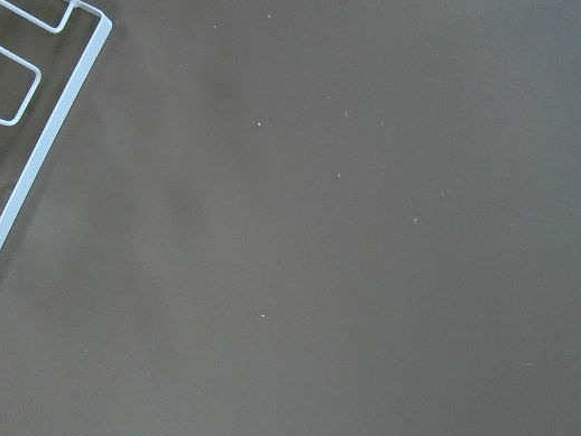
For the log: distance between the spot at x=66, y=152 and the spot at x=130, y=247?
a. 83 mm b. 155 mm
a

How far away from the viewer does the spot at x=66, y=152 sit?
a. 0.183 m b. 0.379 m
b

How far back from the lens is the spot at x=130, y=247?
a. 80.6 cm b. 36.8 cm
b

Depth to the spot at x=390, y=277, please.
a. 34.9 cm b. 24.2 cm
a

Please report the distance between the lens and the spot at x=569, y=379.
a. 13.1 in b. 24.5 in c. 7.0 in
a

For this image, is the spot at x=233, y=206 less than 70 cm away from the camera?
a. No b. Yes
b

